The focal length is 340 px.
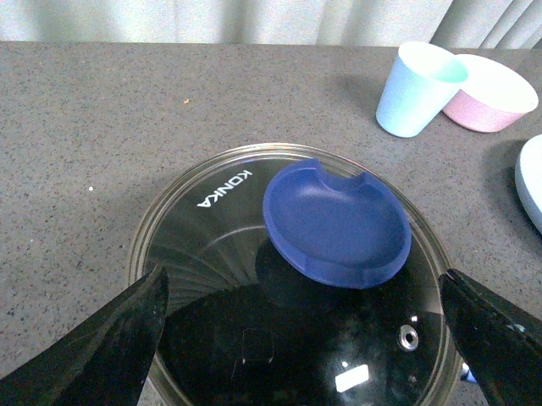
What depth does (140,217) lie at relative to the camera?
0.263 m

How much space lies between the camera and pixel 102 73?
367mm

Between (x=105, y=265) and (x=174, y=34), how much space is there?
12.35 inches

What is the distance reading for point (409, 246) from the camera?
129 millimetres

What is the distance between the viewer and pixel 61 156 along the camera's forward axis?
11.29 inches

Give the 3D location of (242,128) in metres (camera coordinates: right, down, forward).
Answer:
(-0.029, -0.082, 0.349)

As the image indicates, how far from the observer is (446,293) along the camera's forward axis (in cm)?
9.8

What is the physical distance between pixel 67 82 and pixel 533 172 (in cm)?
50.6

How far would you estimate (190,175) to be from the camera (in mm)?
186

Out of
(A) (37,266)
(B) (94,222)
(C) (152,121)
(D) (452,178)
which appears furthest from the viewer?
(D) (452,178)

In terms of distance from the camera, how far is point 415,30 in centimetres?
53.8

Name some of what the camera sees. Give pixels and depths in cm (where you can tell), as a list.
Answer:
- lid (212,245)
- knob (336,222): 13.8 cm

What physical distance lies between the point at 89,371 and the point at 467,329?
90 millimetres

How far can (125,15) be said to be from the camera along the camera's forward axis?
0.389 m

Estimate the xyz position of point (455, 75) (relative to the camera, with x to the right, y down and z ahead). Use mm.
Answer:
(193, -138, 349)

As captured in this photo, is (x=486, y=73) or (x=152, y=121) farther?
(x=486, y=73)

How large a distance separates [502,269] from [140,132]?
0.356 meters

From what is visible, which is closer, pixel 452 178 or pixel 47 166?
pixel 47 166
